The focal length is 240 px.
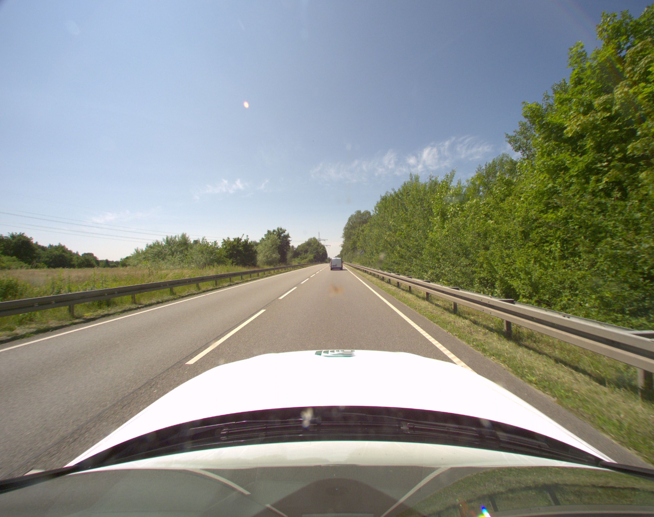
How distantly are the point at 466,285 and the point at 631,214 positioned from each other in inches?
229

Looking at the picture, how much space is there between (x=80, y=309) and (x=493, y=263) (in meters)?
12.4

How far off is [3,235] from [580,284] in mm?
110356

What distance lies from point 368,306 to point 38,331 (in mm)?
7987

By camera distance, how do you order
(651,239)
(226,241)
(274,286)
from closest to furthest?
(651,239) → (274,286) → (226,241)

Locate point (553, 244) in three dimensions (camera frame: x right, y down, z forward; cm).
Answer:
(603, -34, 666)

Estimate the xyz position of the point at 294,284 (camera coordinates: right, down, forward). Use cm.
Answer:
(-230, 167, 1533)

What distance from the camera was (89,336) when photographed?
200 inches

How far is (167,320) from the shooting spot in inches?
248

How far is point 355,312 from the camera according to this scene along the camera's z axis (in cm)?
706

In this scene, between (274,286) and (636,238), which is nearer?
(636,238)

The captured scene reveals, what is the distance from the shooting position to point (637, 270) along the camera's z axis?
3772 mm

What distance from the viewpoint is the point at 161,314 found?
23.5ft

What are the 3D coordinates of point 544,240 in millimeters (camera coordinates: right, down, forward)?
(6183, -472, 7112)

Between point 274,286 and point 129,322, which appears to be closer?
point 129,322

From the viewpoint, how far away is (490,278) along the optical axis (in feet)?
25.3

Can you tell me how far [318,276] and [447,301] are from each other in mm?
16013

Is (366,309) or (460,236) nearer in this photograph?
(366,309)

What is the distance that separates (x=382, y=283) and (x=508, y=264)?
7.53 meters

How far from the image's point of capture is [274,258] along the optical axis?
42211 mm

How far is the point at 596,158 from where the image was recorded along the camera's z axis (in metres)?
3.98

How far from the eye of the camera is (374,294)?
33.9ft

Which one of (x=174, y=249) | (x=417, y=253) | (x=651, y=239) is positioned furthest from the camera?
(x=174, y=249)
